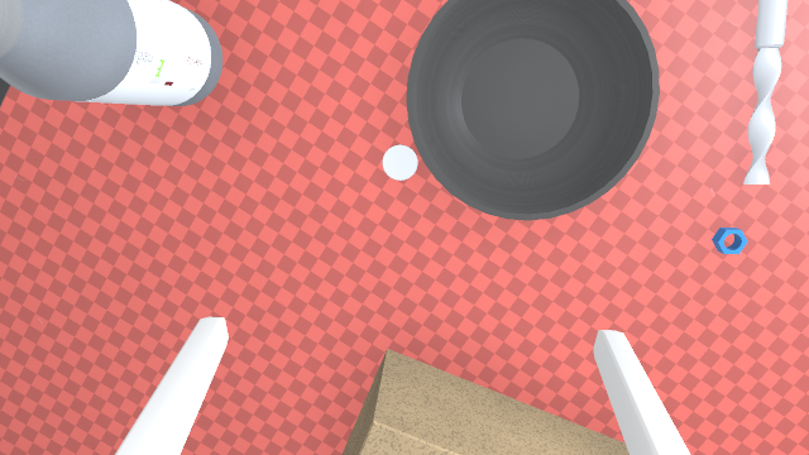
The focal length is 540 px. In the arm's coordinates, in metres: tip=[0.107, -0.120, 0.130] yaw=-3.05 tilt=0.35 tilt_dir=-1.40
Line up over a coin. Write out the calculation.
Coin: pixel (400, 162)
Where the gripper would land: (421, 217)
Offset right in the picture ~ -0.012 m
Offset up in the picture ~ 0.029 m
Picture right, in the arm's axes = (cos(yaw), sin(yaw)) = (cos(-3.05), sin(-3.05)) = (-0.996, -0.091)
Picture up, in the arm's axes = (-sin(yaw), cos(yaw)) = (0.091, -0.996)
Move = offset right * picture right + offset up * picture up = -0.012 * (-0.996, -0.091) + 0.029 * (0.091, -0.996) = (0.015, -0.028) m
Target = tip + move = (0.107, -0.120) + (0.015, -0.028) = (0.122, -0.148) m
Distance to move = sqrt(0.015**2 + (-0.028)**2) = 0.032 m
Already lined up (within 0.02 m)? 0.032 >= 0.02, so no
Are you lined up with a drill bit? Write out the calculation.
Drill bit: pixel (765, 85)
Where the gripper would land: (421, 217)
Offset right in the picture ~ 0.163 m
Offset up in the picture ~ 0.073 m
Picture right, in the arm's axes = (cos(yaw), sin(yaw)) = (cos(-3.05), sin(-3.05)) = (-0.996, -0.091)
Picture up, in the arm's axes = (-sin(yaw), cos(yaw)) = (0.091, -0.996)
Move = offset right * picture right + offset up * picture up = 0.163 * (-0.996, -0.091) + 0.073 * (0.091, -0.996) = (-0.156, -0.088) m
Target = tip + move = (0.107, -0.120) + (-0.156, -0.088) = (-0.049, -0.208) m
Distance to move = sqrt((-0.156)**2 + (-0.088)**2) = 0.179 m
Lined up (within 0.02 m)? 0.179 >= 0.02, so no
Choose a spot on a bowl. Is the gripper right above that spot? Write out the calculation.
Bowl: pixel (532, 101)
Where the gripper would land: (421, 217)
Offset right in the picture ~ 0.054 m
Offset up in the picture ~ 0.062 m
Picture right, in the arm's axes = (cos(yaw), sin(yaw)) = (cos(-3.05), sin(-3.05)) = (-0.996, -0.091)
Picture up, in the arm's axes = (-sin(yaw), cos(yaw)) = (0.091, -0.996)
Move = offset right * picture right + offset up * picture up = 0.054 * (-0.996, -0.091) + 0.062 * (0.091, -0.996) = (-0.048, -0.067) m
Target = tip + move = (0.107, -0.120) + (-0.048, -0.067) = (0.059, -0.187) m
Distance to move = sqrt((-0.048)**2 + (-0.067)**2) = 0.082 m
Lined up (within 0.02 m)? 0.082 >= 0.02, so no
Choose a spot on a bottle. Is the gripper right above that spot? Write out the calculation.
Bottle: pixel (109, 51)
Where the gripper would land: (421, 217)
Offset right in the picture ~ -0.107 m
Offset up in the picture ~ 0.071 m
Picture right, in the arm's axes = (cos(yaw), sin(yaw)) = (cos(-3.05), sin(-3.05)) = (-0.996, -0.091)
Picture up, in the arm's axes = (-sin(yaw), cos(yaw)) = (0.091, -0.996)
Move = offset right * picture right + offset up * picture up = -0.107 * (-0.996, -0.091) + 0.071 * (0.091, -0.996) = (0.113, -0.061) m
Target = tip + move = (0.107, -0.120) + (0.113, -0.061) = (0.220, -0.181) m
Distance to move = sqrt(0.113**2 + (-0.061)**2) = 0.128 m
Lined up (within 0.02 m)? 0.128 >= 0.02, so no
